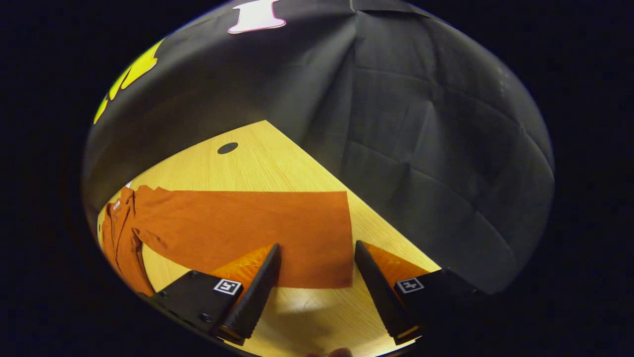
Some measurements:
farther from camera: the spot at (403, 77) than the spot at (258, 210)? yes
Camera-to-spot at (216, 100) range? I need it in centimeters. Leave out the unit. 37.4
What is the distance between the camera and the spot at (245, 188)? I need it in centimeters. Leave out the unit. 26.2
Checking: how far is the spot at (402, 189) from my camera right now? I need it in centimeters. Leave out the unit. 53.5
Depth reading at the spot at (325, 179)? I need it in centimeters. Leave out the unit. 27.5
Next, the distance between the spot at (325, 179) and the spot at (402, 189). I need it in centimeters. Leave out the unit. 40.1
From the camera, how far is the spot at (448, 200)? I need it in centimeters. Leave out the unit. 40.2
